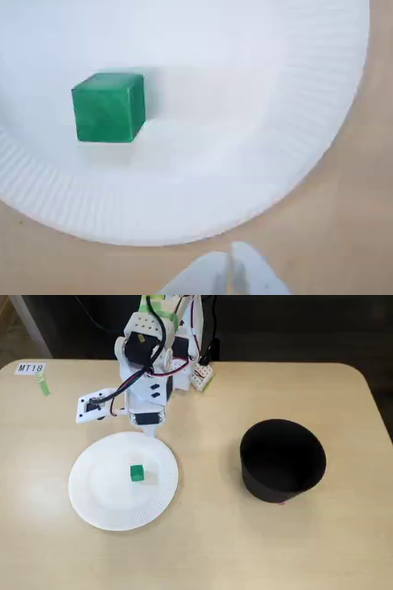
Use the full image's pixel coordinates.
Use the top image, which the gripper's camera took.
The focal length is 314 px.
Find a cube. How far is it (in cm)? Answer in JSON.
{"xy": [108, 108], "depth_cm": 12.3}
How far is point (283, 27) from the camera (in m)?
0.13
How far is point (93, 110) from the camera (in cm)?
12.4
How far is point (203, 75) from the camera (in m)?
0.14
